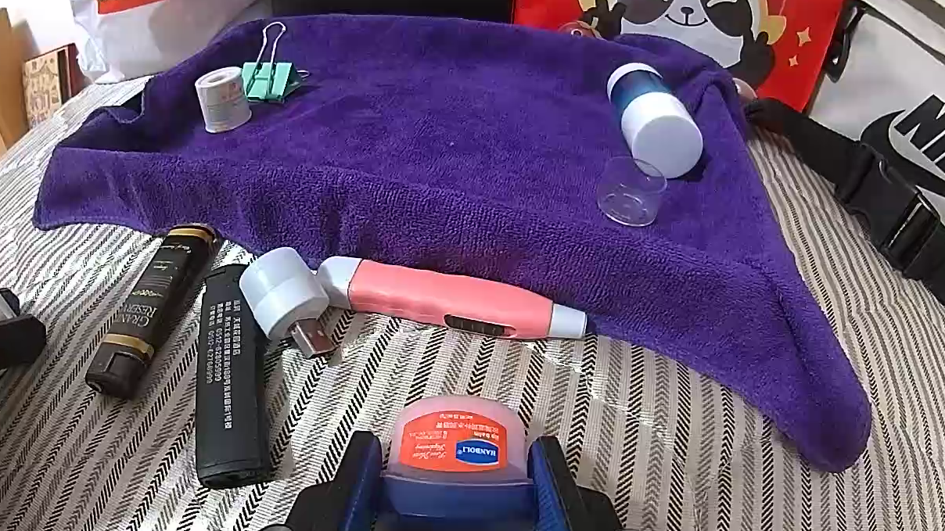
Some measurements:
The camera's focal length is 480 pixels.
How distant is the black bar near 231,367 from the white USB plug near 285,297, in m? roughly 0.027m
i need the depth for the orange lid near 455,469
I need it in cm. roughly 10.5cm
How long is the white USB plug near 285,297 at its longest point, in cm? roughly 3.5cm
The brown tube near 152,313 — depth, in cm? roughly 14.5cm
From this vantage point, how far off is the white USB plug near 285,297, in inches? roughly 5.2in
